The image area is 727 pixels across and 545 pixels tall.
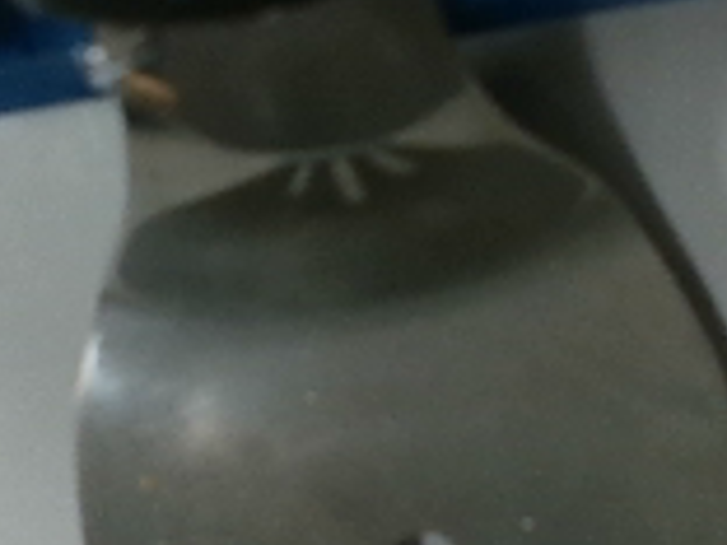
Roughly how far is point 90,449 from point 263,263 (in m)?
0.016

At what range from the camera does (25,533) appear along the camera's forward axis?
0.097 m

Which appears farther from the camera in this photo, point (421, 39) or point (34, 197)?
point (34, 197)

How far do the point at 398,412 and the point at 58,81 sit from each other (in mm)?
32

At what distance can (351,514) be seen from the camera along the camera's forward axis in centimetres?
9.1

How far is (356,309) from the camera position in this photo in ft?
0.283

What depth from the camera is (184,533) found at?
9.2 cm

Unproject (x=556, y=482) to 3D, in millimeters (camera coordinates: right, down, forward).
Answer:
(12, 13, 90)

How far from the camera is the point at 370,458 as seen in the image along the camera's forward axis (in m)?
0.090

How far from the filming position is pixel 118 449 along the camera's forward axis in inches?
3.53

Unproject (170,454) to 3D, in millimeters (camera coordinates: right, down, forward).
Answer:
(-12, 11, 90)

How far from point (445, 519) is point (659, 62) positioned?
31 millimetres

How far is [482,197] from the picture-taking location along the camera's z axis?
83mm

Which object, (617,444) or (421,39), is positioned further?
(617,444)

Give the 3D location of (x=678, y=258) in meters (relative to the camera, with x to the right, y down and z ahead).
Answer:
(0.020, -0.001, 0.089)

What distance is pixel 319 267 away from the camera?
85mm

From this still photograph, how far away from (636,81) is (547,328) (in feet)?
0.052

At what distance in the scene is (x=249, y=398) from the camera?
0.290ft

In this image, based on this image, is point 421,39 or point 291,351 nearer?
point 421,39
